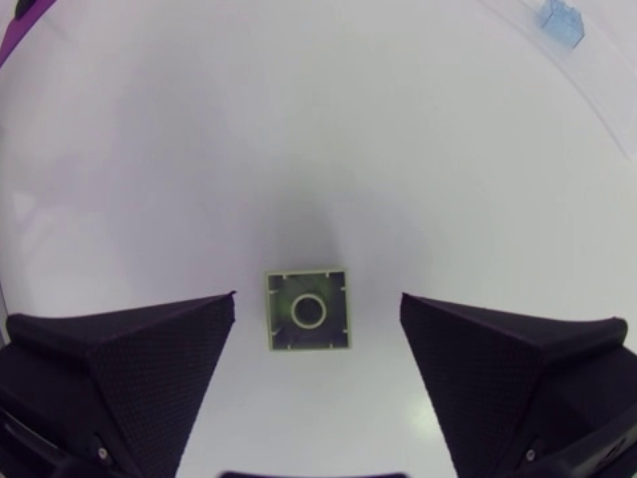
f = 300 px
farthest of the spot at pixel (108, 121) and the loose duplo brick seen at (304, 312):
The spot at pixel (108, 121)
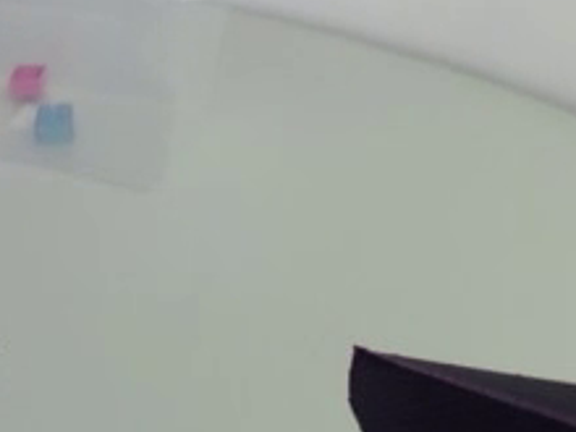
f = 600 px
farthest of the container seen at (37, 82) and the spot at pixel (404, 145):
The spot at pixel (404, 145)
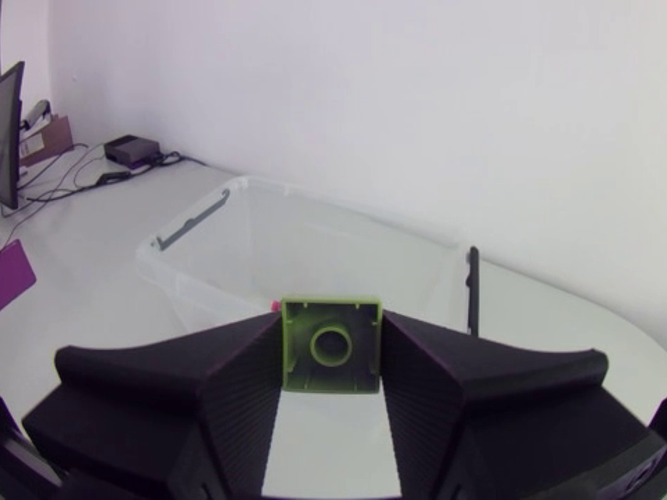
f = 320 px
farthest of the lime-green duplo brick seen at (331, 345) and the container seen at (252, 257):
The container
